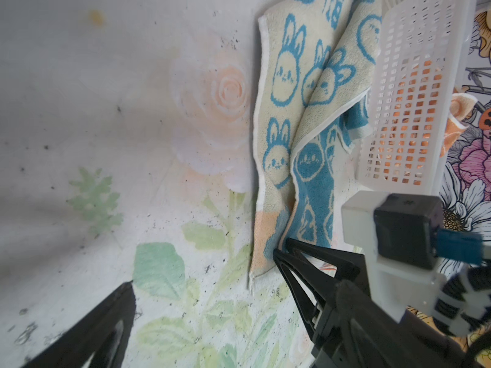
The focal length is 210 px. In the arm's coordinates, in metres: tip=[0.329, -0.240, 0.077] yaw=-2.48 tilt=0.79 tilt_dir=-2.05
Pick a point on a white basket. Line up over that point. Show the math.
White basket: pixel (426, 27)
Where the gripper would land: (170, 244)
Error right in the picture ≈ 0.357 m
Error up in the picture ≈ 0.211 m
Picture right, in the arm's axes = (cos(yaw), sin(yaw)) = (cos(-2.48), sin(-2.48)) = (-0.789, -0.614)
Picture up, in the arm's axes = (-sin(yaw), cos(yaw)) = (0.614, -0.789)
Move = error right × picture right + error up × picture up = 0.357 × (-0.789, -0.614) + 0.211 × (0.614, -0.789) = (-0.152, -0.386) m
Goal = tip + move = (0.329, -0.240) + (-0.152, -0.386) = (0.177, -0.626) m
Distance to move = √((-0.152)² + (-0.386)²) = 0.415 m
Lined up to begin with (within 0.02 m)? 0.415 ≥ 0.02, so no
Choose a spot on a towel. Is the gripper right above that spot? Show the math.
Towel: pixel (319, 36)
Where the gripper would land: (170, 244)
Error right in the picture ≈ 0.159 m
Error up in the picture ≈ 0.162 m
Picture right, in the arm's axes = (cos(yaw), sin(yaw)) = (cos(-2.48), sin(-2.48)) = (-0.789, -0.614)
Picture up, in the arm's axes = (-sin(yaw), cos(yaw)) = (0.614, -0.789)
Move = error right × picture right + error up × picture up = 0.159 × (-0.789, -0.614) + 0.162 × (0.614, -0.789) = (-0.026, -0.225) m
Goal = tip + move = (0.329, -0.240) + (-0.026, -0.225) = (0.303, -0.465) m
Distance to move = √((-0.026)² + (-0.225)²) = 0.226 m
Lined up (within 0.02 m)? 0.226 ≥ 0.02, so no
